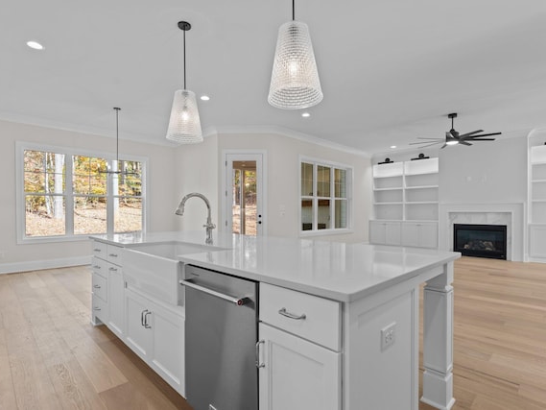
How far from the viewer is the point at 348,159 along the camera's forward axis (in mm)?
7774

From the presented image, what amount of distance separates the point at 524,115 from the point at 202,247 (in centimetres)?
592

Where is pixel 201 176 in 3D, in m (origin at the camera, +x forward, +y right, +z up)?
(6.17, -1.48, 0.59)

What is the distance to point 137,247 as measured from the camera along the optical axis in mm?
2347

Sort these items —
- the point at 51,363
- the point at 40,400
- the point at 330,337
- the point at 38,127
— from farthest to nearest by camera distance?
the point at 38,127 > the point at 51,363 > the point at 40,400 > the point at 330,337

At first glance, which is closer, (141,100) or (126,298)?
(126,298)

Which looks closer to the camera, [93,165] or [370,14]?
[370,14]

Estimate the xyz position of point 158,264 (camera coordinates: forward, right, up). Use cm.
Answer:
(179, -68, -36)

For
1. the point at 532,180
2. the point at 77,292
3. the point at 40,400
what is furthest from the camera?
the point at 532,180

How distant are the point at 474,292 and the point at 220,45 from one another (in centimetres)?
423

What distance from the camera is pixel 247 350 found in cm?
127

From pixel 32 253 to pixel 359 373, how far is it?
6098mm

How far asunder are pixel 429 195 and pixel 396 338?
25.3ft

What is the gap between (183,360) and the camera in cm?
163

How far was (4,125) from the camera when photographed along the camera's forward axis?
4901 mm

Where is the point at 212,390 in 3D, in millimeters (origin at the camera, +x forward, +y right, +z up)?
(1447, -291, -890)

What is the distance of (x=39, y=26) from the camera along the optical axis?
8.42ft

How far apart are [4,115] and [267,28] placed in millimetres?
4879

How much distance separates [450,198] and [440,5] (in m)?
5.88

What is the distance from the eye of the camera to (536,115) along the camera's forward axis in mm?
5187

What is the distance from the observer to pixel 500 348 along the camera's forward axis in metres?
2.39

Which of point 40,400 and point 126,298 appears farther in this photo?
point 126,298

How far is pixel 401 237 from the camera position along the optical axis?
8.04m
